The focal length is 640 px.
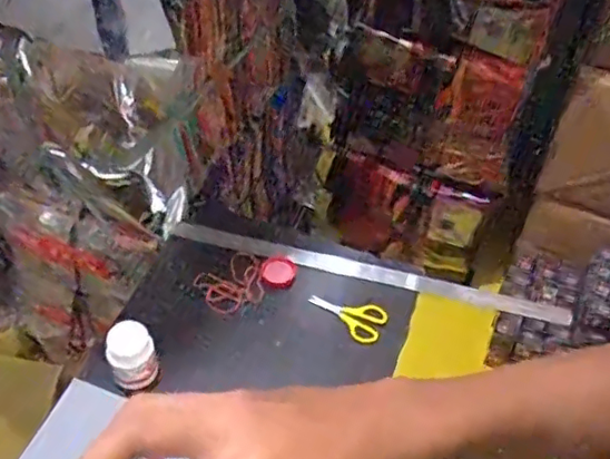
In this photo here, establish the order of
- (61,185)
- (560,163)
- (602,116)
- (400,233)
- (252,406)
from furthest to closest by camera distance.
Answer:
(400,233), (560,163), (602,116), (61,185), (252,406)

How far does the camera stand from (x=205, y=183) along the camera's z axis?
1214 mm

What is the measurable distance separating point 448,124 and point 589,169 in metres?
0.36

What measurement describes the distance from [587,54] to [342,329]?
3.049 feet

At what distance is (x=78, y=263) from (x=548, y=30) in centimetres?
101.7

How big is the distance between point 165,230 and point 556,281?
1.14 m

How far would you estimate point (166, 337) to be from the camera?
94.7cm

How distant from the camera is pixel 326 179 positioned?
179.6cm

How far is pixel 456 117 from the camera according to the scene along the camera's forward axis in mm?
1565

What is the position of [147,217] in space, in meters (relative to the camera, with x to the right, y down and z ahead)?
(-0.263, -0.020, 1.075)

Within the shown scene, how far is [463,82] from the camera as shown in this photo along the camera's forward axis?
1.48 metres

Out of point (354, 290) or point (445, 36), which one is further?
point (445, 36)

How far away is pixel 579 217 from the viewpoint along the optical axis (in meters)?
1.71

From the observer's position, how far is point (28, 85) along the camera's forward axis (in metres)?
0.94

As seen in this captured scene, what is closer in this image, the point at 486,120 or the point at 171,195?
the point at 171,195

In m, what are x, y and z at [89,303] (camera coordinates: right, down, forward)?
(-0.417, 0.143, 1.247)

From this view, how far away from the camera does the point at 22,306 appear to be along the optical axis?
1.39 metres

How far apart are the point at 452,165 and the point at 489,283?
43.9 centimetres

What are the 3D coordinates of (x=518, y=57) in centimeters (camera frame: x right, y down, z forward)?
(45.2, -36.5, 136.5)

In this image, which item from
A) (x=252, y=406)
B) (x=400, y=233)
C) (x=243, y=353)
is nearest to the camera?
(x=252, y=406)

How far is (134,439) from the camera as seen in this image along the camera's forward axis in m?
0.28

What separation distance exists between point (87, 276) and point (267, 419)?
961mm
